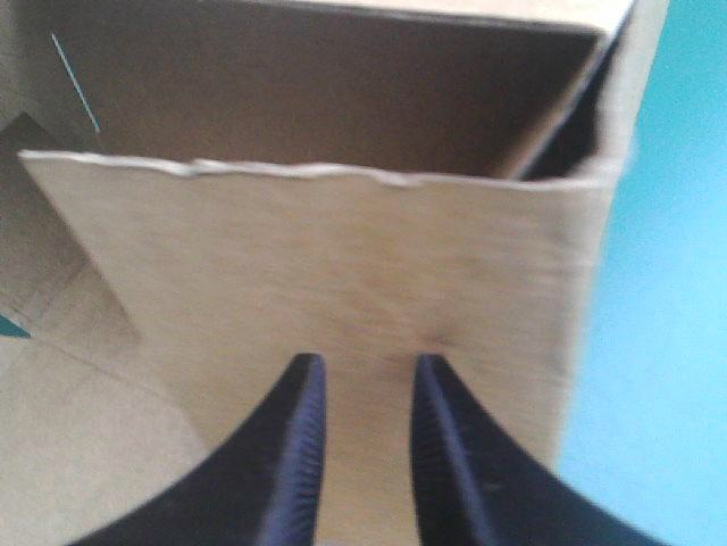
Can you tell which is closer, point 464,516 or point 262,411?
point 464,516

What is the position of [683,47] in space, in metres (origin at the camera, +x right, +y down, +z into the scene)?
(0.206, -0.128, 0.363)

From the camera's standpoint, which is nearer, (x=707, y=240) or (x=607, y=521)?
(x=607, y=521)

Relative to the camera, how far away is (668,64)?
358 millimetres

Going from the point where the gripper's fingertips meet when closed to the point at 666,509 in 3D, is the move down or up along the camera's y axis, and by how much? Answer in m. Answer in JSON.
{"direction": "down", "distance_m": 0.074}

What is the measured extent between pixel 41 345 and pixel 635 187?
337mm

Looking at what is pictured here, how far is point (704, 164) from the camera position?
314mm

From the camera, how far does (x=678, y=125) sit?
0.330m

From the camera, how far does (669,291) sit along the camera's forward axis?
0.911 feet

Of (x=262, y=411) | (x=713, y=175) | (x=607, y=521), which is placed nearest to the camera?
(x=607, y=521)

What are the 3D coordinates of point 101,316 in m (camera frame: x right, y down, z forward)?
(-0.144, 0.039, 0.312)

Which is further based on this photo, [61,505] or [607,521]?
[61,505]

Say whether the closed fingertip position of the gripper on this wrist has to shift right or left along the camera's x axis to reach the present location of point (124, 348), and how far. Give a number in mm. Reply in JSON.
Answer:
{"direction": "left", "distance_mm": 127}

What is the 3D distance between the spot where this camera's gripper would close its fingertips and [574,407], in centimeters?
16.8

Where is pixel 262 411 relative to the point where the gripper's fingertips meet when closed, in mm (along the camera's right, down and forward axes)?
(-18, -5, -30)

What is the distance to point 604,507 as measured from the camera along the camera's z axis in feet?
0.764

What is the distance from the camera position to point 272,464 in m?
0.077

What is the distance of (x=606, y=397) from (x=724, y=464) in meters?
0.051

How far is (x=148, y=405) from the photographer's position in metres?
0.280

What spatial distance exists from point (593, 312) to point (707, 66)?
19.0 centimetres

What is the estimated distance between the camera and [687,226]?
0.968 feet

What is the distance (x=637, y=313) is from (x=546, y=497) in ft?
0.761

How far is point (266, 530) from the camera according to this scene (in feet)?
0.200

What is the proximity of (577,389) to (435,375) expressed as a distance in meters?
0.180

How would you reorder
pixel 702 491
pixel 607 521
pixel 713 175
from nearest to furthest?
pixel 607 521, pixel 702 491, pixel 713 175

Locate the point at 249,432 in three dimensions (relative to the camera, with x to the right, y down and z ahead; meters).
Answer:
(-0.017, 0.028, 0.086)
